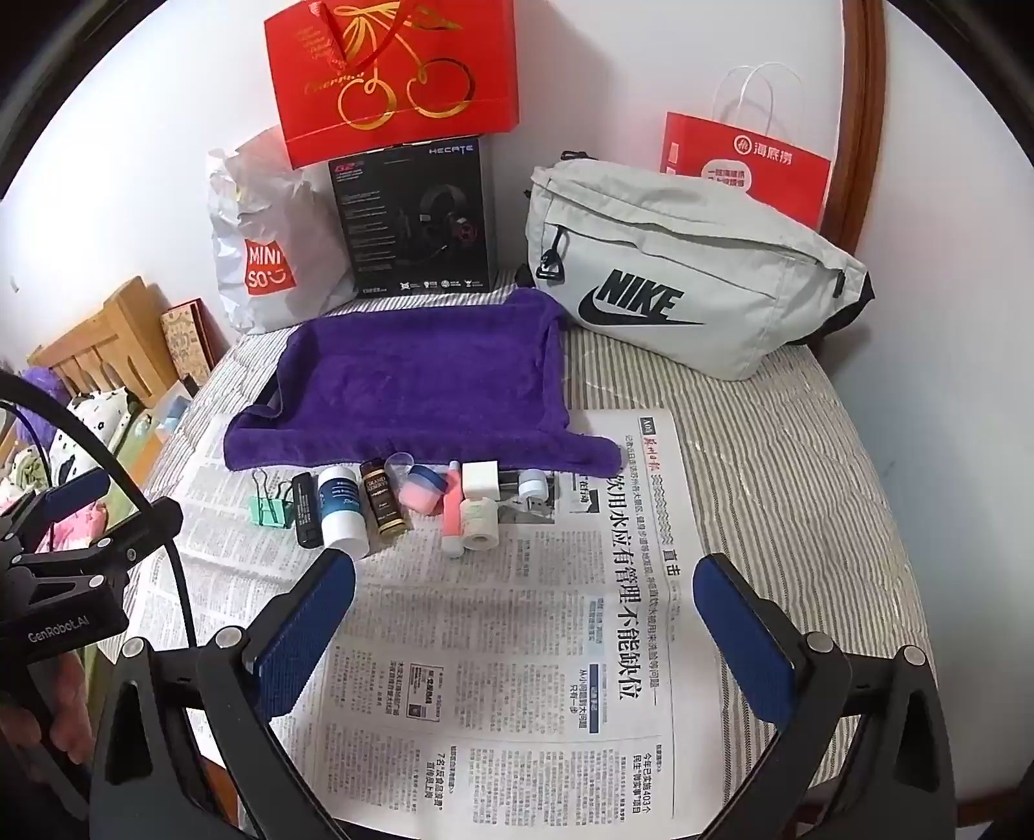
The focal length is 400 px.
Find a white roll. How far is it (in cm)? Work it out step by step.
Location: (479, 514)
Edge pixels: (478, 499), (480, 550)
Size in pixels = √((480 − 478)² + (550 − 499)²) = 51 px
Real size ≈ 3.9 cm
Depth = focal length × real size ÷ size in pixels = 400 × 3.9 ÷ 51 = 30.6 cm
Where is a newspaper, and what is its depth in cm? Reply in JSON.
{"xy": [525, 687], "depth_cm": 22.4}
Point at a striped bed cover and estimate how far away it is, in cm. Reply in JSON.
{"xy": [784, 485], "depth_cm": 32.0}
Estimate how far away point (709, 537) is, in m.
0.291
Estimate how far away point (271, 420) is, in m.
0.373
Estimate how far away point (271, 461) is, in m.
0.352
